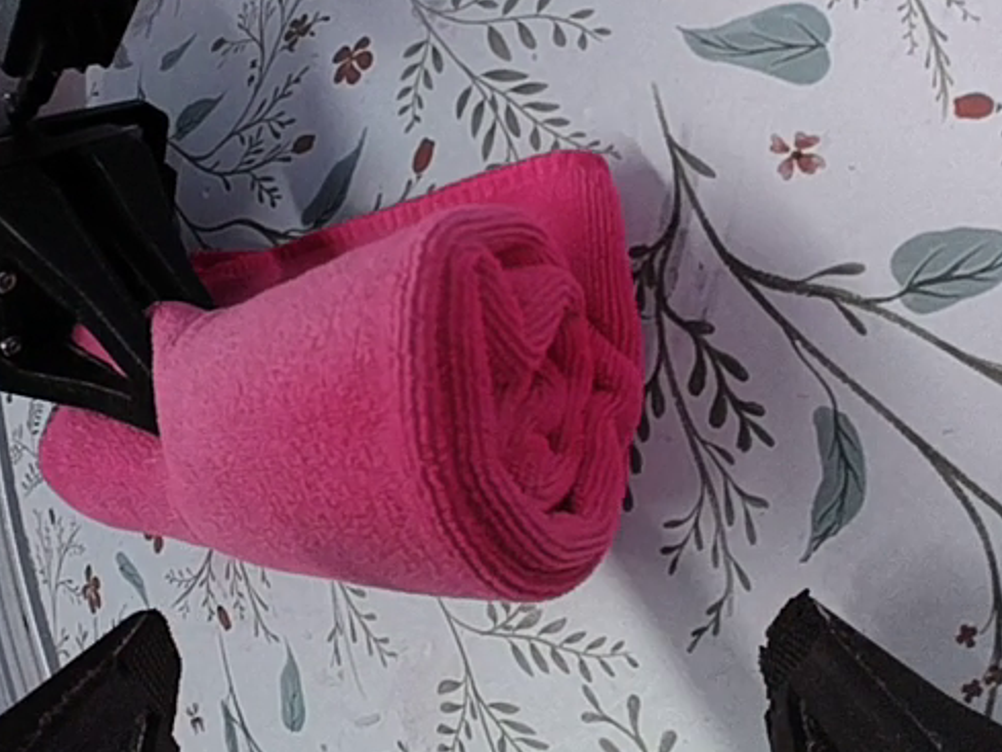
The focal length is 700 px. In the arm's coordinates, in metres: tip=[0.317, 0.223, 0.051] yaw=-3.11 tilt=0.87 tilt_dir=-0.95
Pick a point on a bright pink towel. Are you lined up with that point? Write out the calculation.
Bright pink towel: pixel (404, 402)
Where the gripper would land if lowered vertically: (597, 598)
Offset right in the picture ≈ 0.001 m
Offset up in the picture ≈ 0.037 m
Picture right, in the arm's axes = (cos(yaw), sin(yaw)) = (cos(-3.11), sin(-3.11)) = (-1.000, -0.032)
Picture up, in the arm's axes = (-sin(yaw), cos(yaw)) = (0.032, -1.000)
Move = offset right × picture right + offset up × picture up = 0.001 × (-1.000, -0.032) + 0.037 × (0.032, -1.000) = (0.000, -0.037) m
Goal = tip + move = (0.317, 0.223) + (0.000, -0.037) = (0.317, 0.186) m
Distance to move = √(0.000² + (-0.037)²) = 0.037 m
Lined up (within 0.02 m)? 0.037 ≥ 0.02, so no
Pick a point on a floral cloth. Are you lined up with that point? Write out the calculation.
Floral cloth: pixel (822, 29)
Where the gripper would land if lowered vertically: (597, 598)
Offset right in the picture ≈ 0.061 m
Offset up in the picture ≈ 0.110 m
Picture right, in the arm's axes = (cos(yaw), sin(yaw)) = (cos(-3.11), sin(-3.11)) = (-1.000, -0.032)
Picture up, in the arm's axes = (-sin(yaw), cos(yaw)) = (0.032, -1.000)
Move = offset right × picture right + offset up × picture up = 0.061 × (-1.000, -0.032) + 0.110 × (0.032, -1.000) = (-0.057, -0.112) m
Goal = tip + move = (0.317, 0.223) + (-0.057, -0.112) = (0.260, 0.111) m
Distance to move = √((-0.057)² + (-0.112)²) = 0.126 m
Lined up (within 0.02 m)? 0.126 ≥ 0.02, so no
